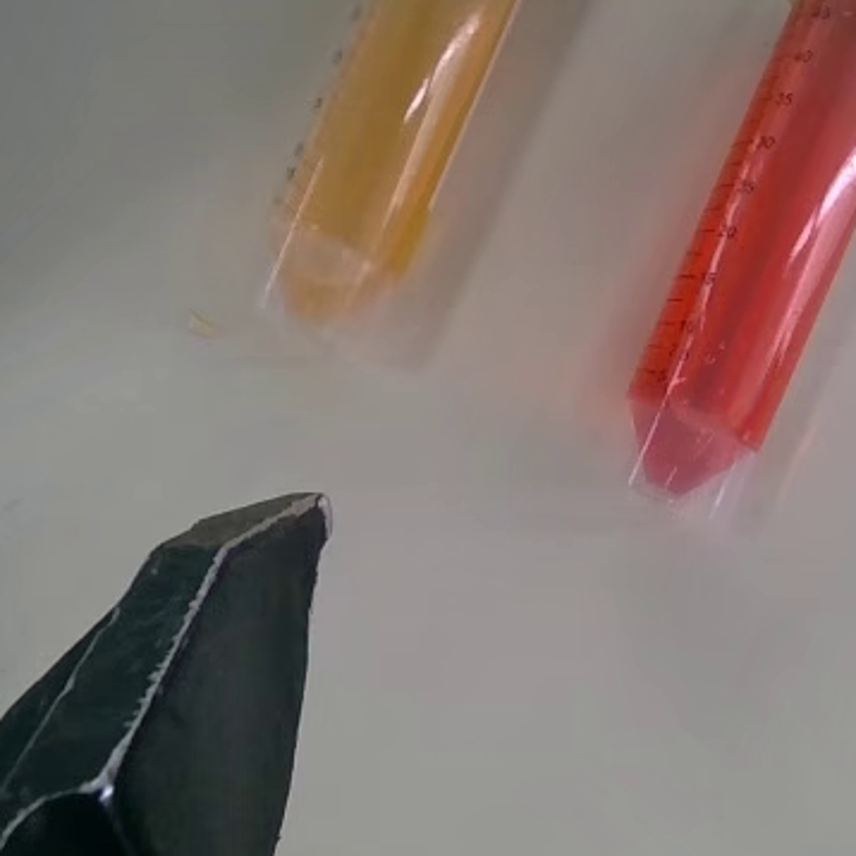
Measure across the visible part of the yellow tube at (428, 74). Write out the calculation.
Real span ≈ 2.8 cm
Opposite edges: (351, 38), (477, 97)
Span in the image = √((477 - 351)² + (97 - 38)²) = 139 px
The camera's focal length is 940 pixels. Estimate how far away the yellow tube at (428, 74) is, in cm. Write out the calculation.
Distance from the camera = focal length · real span / span in the image = 940 · 2.8 / 139 = 18.9 cm
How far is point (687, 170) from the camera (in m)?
0.208
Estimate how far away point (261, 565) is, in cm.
8.2
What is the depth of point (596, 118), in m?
0.209
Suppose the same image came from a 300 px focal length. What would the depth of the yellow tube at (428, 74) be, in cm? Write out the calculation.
Distance from the camera = focal length · real span / span in the image = 300 · 2.8 / 139 = 6.0 cm
